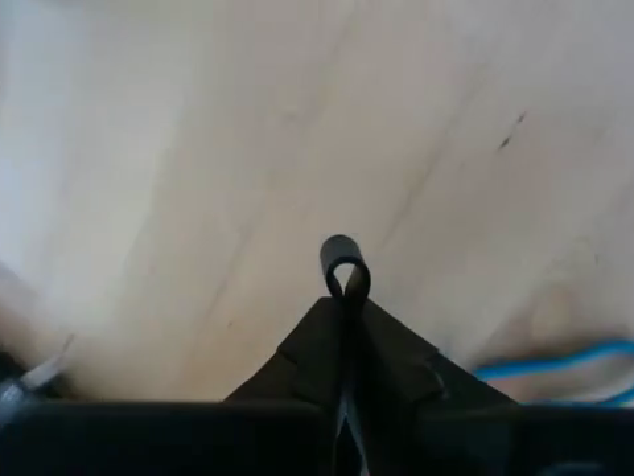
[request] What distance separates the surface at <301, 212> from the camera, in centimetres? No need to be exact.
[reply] Close to 16 cm.
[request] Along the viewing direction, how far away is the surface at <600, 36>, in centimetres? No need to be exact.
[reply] Estimated at 12 cm.
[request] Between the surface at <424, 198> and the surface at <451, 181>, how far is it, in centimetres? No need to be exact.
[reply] 1 cm or so.
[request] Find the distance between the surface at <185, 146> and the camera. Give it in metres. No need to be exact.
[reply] About 0.17 m from the camera.
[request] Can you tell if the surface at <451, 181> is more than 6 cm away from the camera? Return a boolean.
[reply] true
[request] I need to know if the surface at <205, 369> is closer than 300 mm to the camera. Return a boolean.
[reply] true
